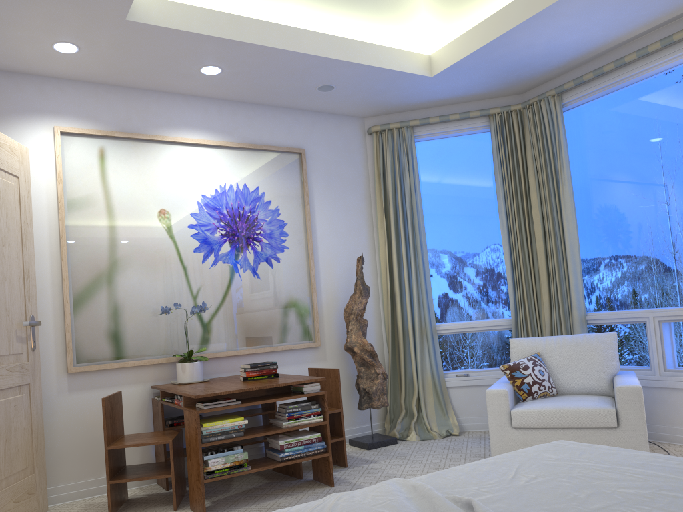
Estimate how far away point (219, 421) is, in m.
3.040
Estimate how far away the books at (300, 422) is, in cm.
329.2
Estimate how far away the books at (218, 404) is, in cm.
305.3
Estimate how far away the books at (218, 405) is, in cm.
305.3
